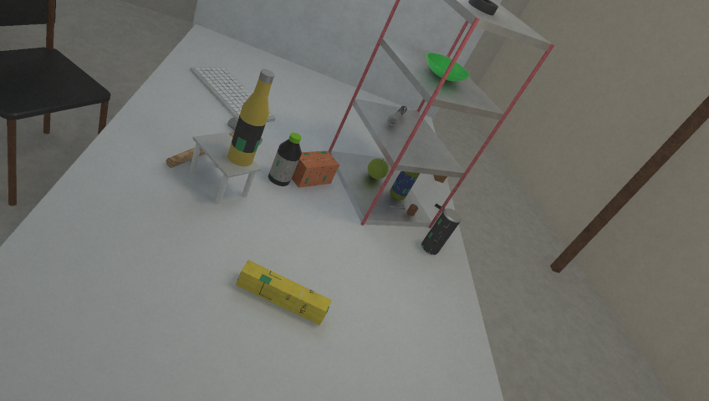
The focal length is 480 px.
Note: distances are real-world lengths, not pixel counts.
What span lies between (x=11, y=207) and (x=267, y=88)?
1594mm

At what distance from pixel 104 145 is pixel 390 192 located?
0.773 metres

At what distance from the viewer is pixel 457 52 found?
101.5 cm

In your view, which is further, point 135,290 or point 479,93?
point 479,93

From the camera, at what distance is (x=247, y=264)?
0.976 metres

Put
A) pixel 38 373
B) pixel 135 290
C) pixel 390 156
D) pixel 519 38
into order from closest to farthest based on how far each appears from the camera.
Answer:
pixel 38 373, pixel 135 290, pixel 519 38, pixel 390 156

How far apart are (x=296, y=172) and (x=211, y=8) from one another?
0.899 metres

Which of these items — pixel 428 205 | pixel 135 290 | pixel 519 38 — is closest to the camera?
pixel 135 290

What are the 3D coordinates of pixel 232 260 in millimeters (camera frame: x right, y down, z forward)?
(-260, 128, 1029)

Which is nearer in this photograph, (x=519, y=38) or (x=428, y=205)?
(x=519, y=38)

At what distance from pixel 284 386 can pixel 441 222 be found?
1.991 ft

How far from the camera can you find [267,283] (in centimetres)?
96.0

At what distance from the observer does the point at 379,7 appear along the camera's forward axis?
180.3 cm

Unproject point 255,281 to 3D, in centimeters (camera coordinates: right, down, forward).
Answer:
(-19.8, 16.1, 96.3)

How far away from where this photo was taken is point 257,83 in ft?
3.354

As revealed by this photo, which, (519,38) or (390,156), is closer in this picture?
(519,38)

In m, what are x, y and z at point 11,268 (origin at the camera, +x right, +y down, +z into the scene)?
(-0.585, 0.116, 0.820)

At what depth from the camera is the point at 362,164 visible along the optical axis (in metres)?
1.513

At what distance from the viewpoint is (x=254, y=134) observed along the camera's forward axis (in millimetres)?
1076

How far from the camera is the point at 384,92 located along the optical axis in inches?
79.09

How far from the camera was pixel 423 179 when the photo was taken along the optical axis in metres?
1.634

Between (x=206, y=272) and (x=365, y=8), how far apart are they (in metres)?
1.248

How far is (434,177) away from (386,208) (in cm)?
36.0
